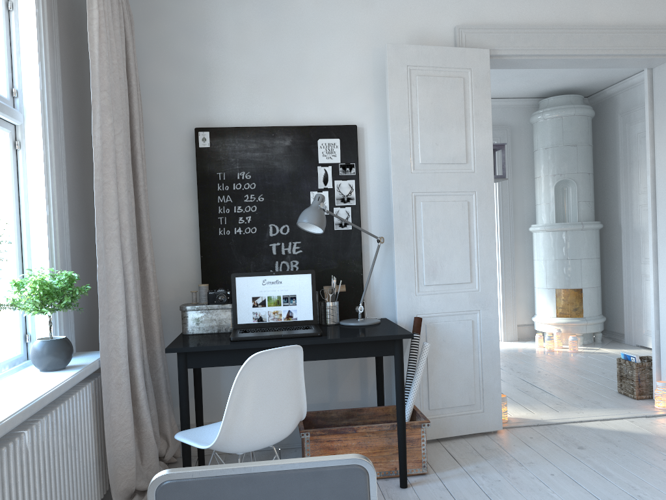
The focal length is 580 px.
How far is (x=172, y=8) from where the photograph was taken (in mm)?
3355

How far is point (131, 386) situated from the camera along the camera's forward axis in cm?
271

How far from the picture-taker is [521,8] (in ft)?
11.8

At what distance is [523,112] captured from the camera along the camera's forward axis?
676 centimetres

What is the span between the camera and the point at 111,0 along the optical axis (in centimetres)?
277

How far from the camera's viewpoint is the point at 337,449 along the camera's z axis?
290 cm

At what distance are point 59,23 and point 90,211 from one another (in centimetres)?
93

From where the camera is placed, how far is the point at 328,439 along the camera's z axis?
2.90 meters

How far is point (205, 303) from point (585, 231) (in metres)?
4.62

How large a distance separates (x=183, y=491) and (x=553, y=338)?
5.61m

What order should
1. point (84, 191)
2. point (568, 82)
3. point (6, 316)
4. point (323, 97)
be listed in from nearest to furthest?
point (6, 316) < point (84, 191) < point (323, 97) < point (568, 82)

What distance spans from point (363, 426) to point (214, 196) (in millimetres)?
1535

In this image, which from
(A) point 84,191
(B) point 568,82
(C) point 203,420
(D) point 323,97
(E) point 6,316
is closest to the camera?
(E) point 6,316

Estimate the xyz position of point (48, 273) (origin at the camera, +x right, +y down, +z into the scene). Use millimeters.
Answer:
(-1209, 53, 2450)

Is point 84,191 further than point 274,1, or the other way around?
point 274,1

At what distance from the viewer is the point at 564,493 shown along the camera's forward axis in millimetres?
2680

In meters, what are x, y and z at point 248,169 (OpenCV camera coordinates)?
(-0.50, -0.53, 3.37)

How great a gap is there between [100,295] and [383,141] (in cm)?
188

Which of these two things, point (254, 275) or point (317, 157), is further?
point (317, 157)

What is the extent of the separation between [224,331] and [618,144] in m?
5.25

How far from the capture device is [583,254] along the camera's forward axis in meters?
6.21

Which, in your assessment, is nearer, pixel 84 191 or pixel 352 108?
pixel 84 191

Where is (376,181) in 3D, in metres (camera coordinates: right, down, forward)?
(0.26, -0.48, 3.51)
